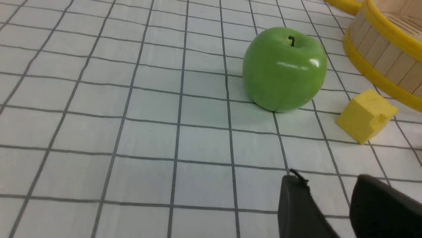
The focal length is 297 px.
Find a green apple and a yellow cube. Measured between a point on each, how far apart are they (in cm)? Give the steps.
Green apple: at (284, 68), depth ≈ 26.3 cm
Yellow cube: at (365, 115), depth ≈ 28.6 cm
Difference across the image ≈ 9.2 cm
Depth difference = 28.6 - 26.3 = 2.3 cm
Straight-line distance = √(difference across the image² + depth difference²) = √(9.2² + 2.3²) = 9.5 cm
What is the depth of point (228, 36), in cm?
39.5
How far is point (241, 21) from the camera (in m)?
0.428
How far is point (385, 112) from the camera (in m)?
0.284
